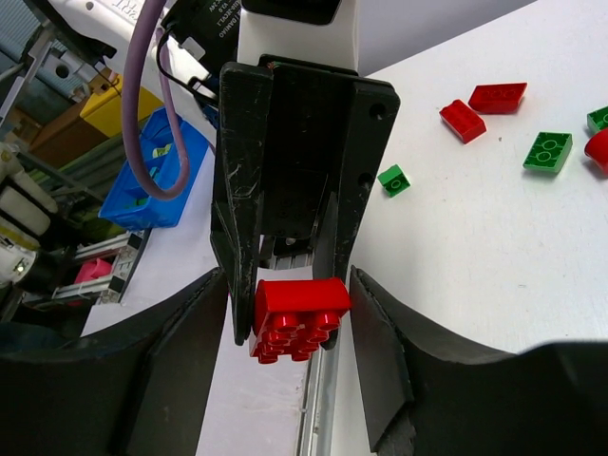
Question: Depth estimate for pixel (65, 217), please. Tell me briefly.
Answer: Estimated at 2392 mm.

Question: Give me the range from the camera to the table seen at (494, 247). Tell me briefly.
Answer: The camera is 403 mm from the table seen at (494, 247).

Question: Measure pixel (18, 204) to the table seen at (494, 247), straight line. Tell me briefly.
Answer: Roughly 2230 mm in a straight line.

